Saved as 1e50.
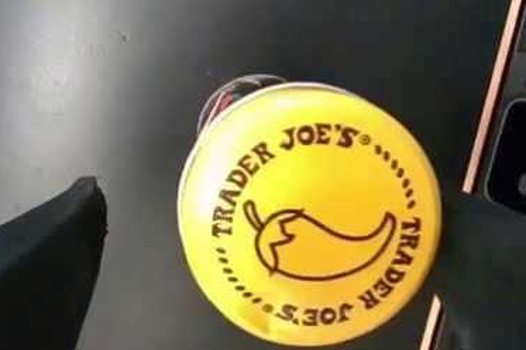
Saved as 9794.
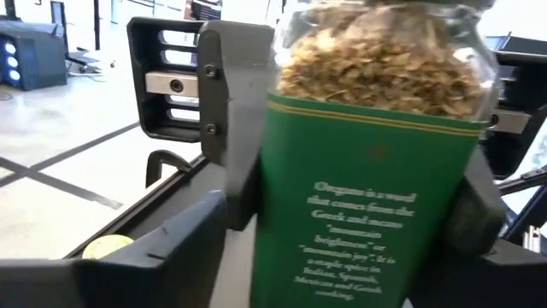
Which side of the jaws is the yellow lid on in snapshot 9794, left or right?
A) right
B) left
B
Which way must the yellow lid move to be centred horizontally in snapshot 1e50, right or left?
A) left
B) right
A
